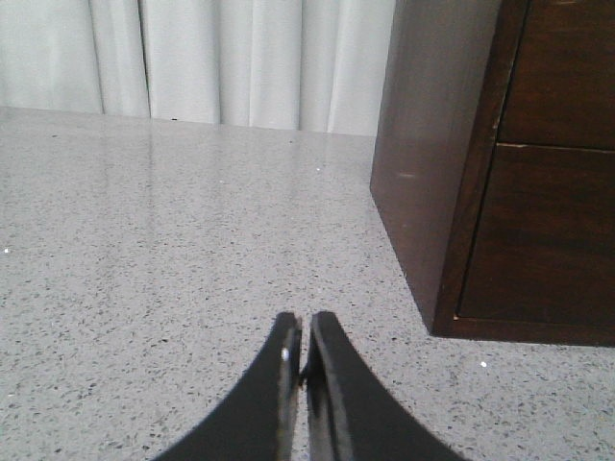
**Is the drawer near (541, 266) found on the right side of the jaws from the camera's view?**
yes

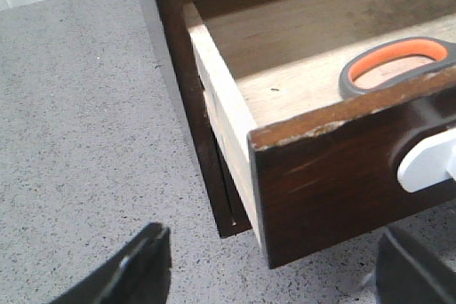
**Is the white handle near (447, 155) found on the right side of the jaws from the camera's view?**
yes

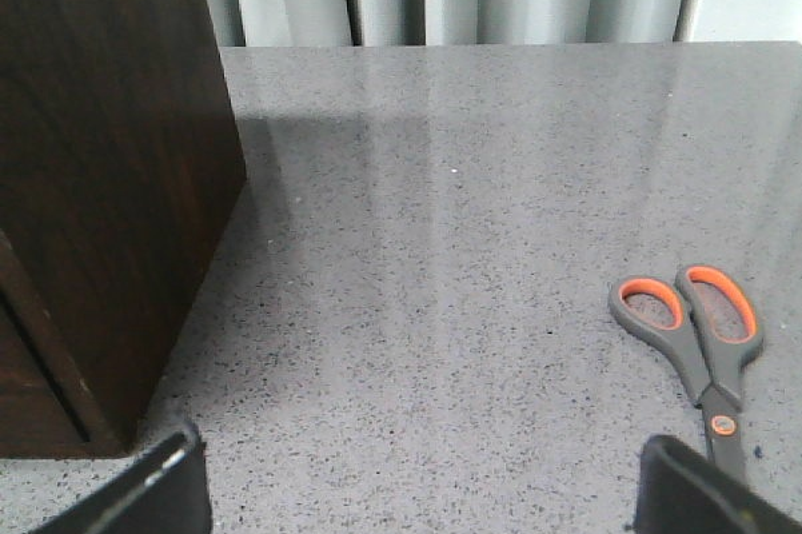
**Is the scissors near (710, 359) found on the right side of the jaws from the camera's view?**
yes

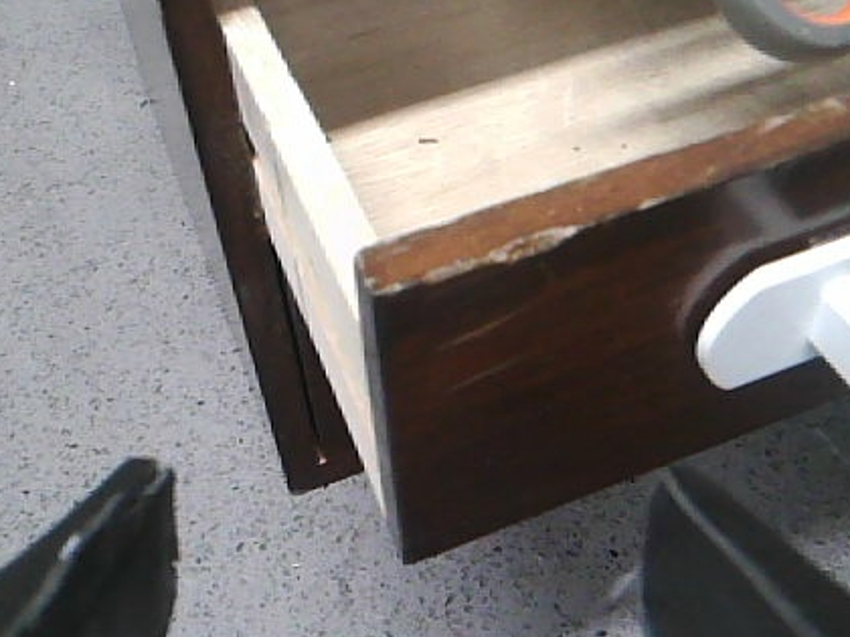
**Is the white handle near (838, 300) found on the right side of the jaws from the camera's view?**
yes

